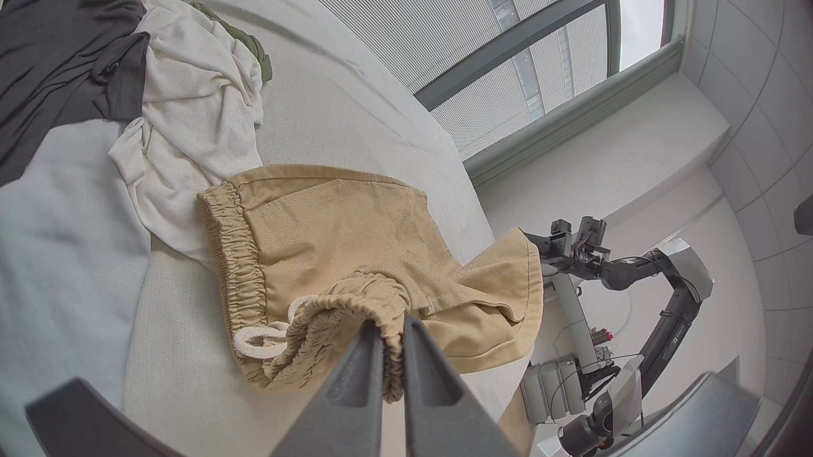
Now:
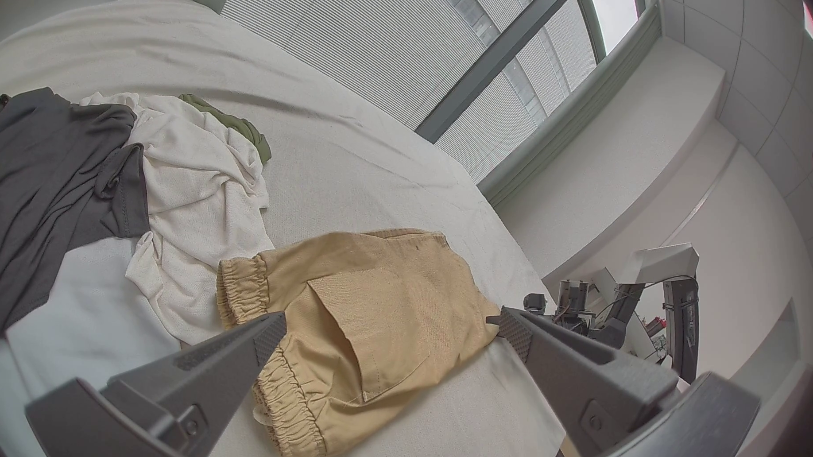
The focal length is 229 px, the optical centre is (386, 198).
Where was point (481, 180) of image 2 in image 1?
[468, 158]
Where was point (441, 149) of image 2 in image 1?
[435, 118]
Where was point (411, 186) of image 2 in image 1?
[400, 143]
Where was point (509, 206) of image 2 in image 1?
[488, 189]
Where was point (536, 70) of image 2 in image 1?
[546, 66]
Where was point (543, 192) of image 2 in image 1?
[523, 185]
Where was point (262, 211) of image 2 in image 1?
[256, 125]
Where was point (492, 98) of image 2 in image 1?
[496, 81]
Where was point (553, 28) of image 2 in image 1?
[574, 31]
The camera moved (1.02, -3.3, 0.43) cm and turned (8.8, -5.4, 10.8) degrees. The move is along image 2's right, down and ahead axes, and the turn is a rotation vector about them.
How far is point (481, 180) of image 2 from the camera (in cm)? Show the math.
Match in image 1: (468, 158)
Lens distortion: small
Without the rotation = (468, 158) rotated by (-8.8, 5.4, -10.8) degrees = (485, 176)
Disparity in x = 485 − 481 = 4 px, too small to triangulate
Estimated depth ≈ 183.6 cm
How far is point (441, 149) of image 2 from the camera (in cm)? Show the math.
Match in image 1: (435, 118)
Lens distortion: small
Without the rotation = (435, 118) rotated by (-8.8, 5.4, -10.8) degrees = (443, 145)
Disparity in y = 145 − 149 = -4 px, too small to triangulate
Estimated depth ≈ 153.6 cm
